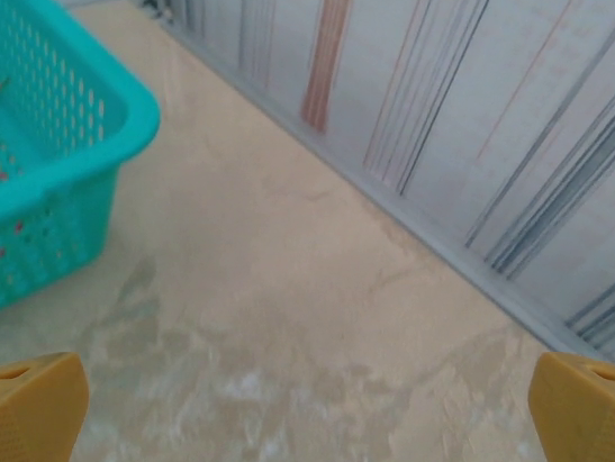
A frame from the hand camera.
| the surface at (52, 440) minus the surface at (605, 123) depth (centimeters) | -17.2 |
